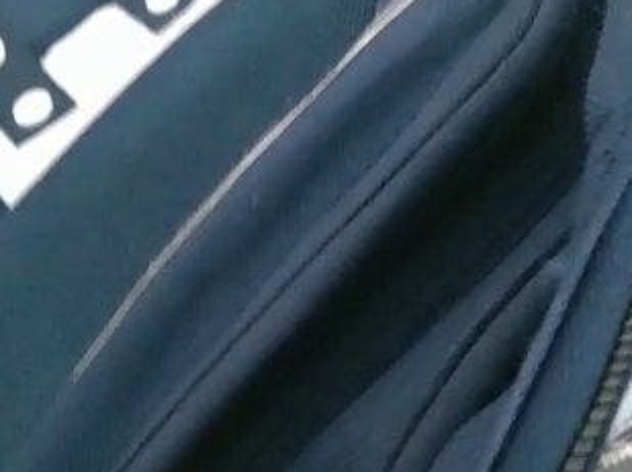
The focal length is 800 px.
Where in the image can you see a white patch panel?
(107,60)

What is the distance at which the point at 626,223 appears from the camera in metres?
0.073

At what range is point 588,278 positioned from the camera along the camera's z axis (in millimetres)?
72

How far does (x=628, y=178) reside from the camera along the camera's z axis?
7.5cm

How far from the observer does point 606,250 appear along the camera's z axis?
0.072m

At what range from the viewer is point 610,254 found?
0.236ft
